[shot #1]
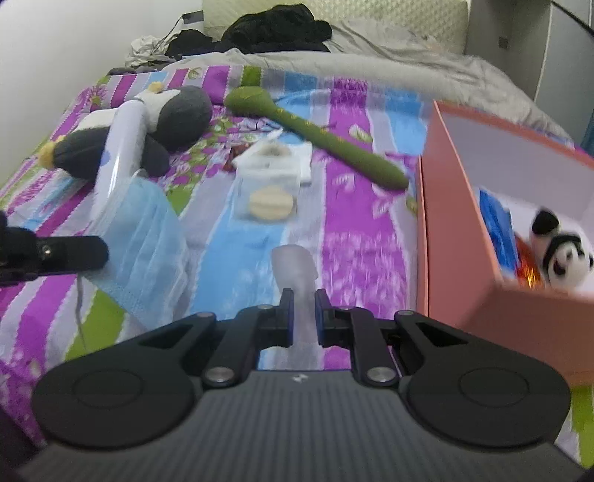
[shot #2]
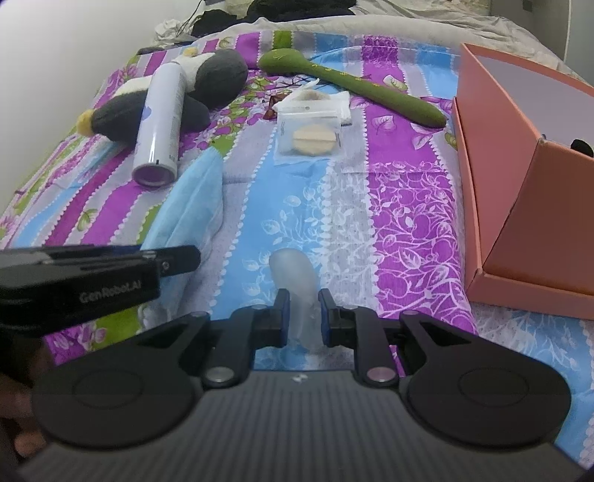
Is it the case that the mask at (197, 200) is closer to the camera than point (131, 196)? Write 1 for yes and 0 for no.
1

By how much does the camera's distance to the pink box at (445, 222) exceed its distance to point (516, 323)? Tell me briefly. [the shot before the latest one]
Close to 8.6 centimetres.

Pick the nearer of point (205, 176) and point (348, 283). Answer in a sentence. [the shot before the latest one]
Point (348, 283) is nearer.

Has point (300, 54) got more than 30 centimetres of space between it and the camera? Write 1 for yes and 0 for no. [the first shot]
1

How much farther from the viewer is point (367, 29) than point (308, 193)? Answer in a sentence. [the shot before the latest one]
Depth difference is 48.7 centimetres.

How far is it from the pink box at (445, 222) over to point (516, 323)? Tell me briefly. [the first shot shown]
Around 10.0 centimetres, point to point.

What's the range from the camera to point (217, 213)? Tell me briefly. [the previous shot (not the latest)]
Around 30.8 centimetres.

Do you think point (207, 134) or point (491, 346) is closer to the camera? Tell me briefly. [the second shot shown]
Should be point (491, 346).

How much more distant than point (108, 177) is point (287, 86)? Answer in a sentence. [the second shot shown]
Point (287, 86) is farther by 10.8 centimetres.

